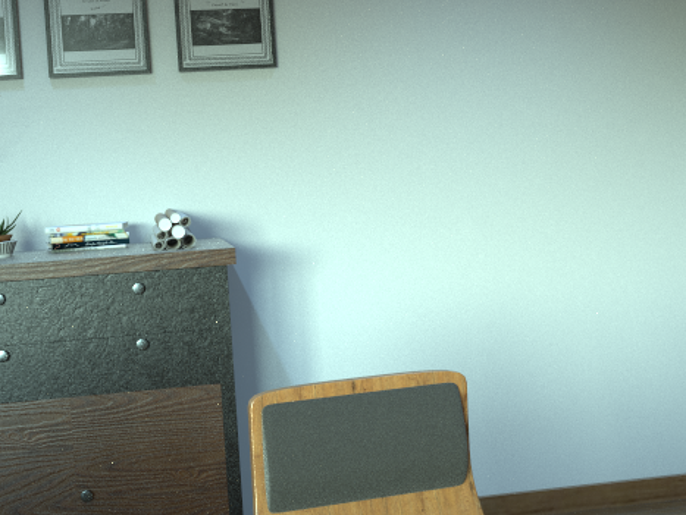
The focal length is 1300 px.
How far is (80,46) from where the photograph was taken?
4.94 meters

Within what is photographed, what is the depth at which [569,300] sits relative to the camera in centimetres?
535

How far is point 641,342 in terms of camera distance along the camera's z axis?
5.42 meters

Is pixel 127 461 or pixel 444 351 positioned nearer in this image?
pixel 127 461

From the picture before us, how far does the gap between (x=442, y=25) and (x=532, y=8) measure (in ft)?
1.26

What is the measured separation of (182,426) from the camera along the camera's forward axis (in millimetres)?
4385

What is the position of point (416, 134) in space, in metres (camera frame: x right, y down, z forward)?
(0.30, -0.50, 5.20)

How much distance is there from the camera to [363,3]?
513 centimetres

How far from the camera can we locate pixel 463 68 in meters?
5.22

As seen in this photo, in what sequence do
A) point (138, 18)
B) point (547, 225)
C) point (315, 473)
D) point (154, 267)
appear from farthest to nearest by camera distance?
point (547, 225) → point (138, 18) → point (154, 267) → point (315, 473)

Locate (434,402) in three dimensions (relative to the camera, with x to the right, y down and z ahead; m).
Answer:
(0.16, 0.25, 2.29)

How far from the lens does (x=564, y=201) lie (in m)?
5.32

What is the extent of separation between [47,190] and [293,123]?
38.4 inches

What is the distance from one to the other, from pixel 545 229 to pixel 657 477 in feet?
3.76

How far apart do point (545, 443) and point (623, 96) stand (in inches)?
58.0

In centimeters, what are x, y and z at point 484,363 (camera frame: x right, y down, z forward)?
(58, 43, 531)

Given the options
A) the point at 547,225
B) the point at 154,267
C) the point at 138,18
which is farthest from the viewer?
the point at 547,225

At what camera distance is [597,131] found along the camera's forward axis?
533 centimetres

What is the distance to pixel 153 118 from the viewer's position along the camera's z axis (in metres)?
5.03

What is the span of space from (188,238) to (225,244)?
32 cm

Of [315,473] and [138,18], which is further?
[138,18]

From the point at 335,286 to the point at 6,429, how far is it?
1463 mm

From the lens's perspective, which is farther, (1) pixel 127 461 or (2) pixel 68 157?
(2) pixel 68 157
